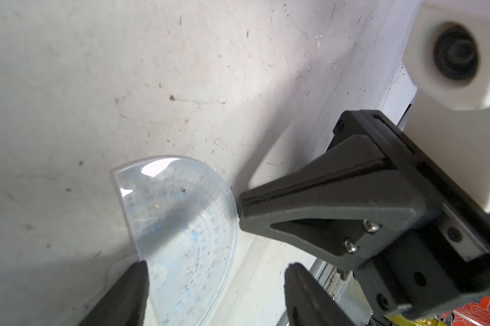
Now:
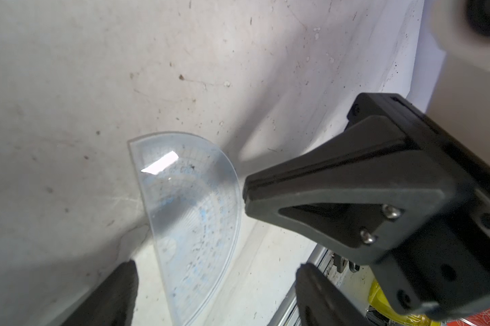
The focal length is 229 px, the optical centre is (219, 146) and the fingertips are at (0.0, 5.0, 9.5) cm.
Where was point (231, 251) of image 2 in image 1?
[227, 271]
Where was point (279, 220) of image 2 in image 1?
[271, 233]
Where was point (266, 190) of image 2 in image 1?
[259, 208]
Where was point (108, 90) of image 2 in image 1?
[91, 118]
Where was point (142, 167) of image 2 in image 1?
[128, 196]
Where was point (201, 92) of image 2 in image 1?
[194, 111]
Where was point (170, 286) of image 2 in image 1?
[162, 313]
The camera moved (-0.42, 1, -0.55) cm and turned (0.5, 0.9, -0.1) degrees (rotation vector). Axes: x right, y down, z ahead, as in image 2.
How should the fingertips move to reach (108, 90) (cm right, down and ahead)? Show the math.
Same point in image 1: (91, 118)
Lens distortion: small
Without the rotation = (91, 118) rotated by (-0.5, -0.9, 0.1) degrees = (86, 120)
Shift in y = 120 − 90 = 30 px
Pixels from centre = 120 − 146 = -26 px
Depth = (focal length × move down − pixels from centre × move ahead) / shift = (229 × 1 − (-26) × (-0.55)) / 30 = (229 − 14.3) / 30 = 214.7 / 30 = 7.2 cm
Right of the camera ≈ -3.5 cm
Down from the camera ≈ -1.6 cm
Offset = (right, down, depth) − fingertips = (-3.5, -1.6, 7.2) − (0.0, 5.0, 9.5) = (-3.5, -6.6, -2.3) cm
Between the fingers? no
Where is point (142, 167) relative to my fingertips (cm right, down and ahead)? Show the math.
Same point in image 1: (128, 196)
Lens distortion: small
Without the rotation = (128, 196) rotated by (-0.5, -0.9, 0.1) degrees = (124, 198)
Shift in y = 198 − 167 = 31 px
Pixels from centre = 198 − 146 = 52 px
Depth = (focal length × move down − pixels from centre × move ahead) / shift = (229 × 1 − 52 × (-0.55)) / 31 = (229 − (-28.6)) / 31 = 257.6 / 31 = 8.3 cm
Right of the camera = (x − centre x) × depth / focal length = (142 − 219) × 8.3 / 229 = -2.8 cm
Down from the camera = (y − centre y) × depth / focal length = (167 − 146) × 8.3 / 229 = 0.8 cm
Offset = (right, down, depth) − fingertips = (-2.8, 0.8, 8.3) − (0.0, 5.0, 9.5) = (-2.8, -4.2, -1.2) cm
Between the fingers? no
